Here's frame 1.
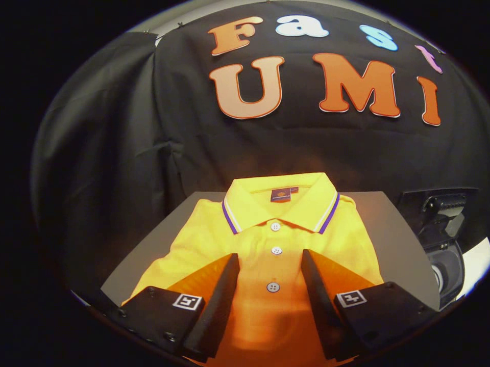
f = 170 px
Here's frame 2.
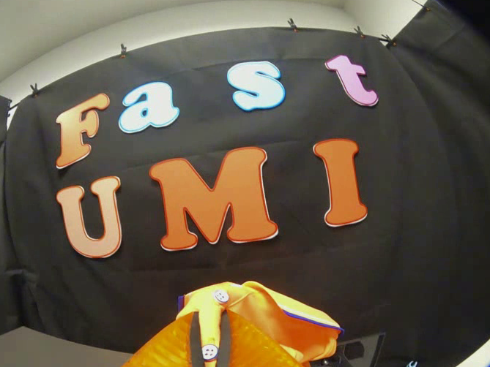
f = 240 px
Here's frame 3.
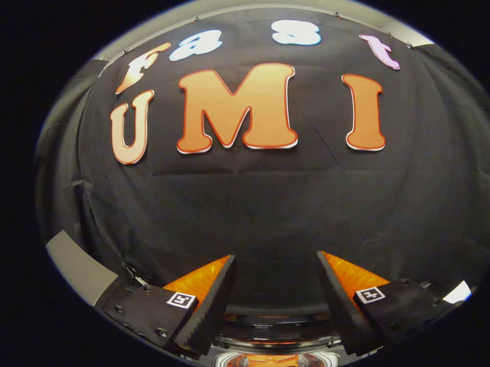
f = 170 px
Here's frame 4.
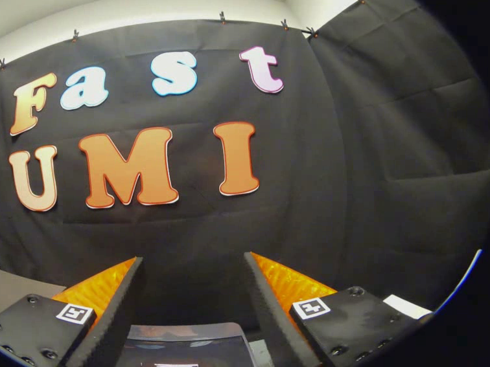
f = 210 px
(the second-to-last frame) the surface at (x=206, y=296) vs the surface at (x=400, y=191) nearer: surface at (x=206, y=296)
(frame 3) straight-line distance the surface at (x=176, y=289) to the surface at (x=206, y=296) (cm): 2.2
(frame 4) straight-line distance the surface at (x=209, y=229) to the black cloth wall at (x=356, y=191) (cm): 68.9
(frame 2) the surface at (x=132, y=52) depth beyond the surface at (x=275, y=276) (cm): 23.2
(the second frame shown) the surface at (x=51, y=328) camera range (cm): 61.3
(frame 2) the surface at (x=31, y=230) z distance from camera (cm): 72.3
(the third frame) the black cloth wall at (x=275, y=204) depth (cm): 48.9
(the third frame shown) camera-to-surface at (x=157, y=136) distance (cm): 51.7
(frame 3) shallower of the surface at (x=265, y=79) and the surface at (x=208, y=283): surface at (x=208, y=283)
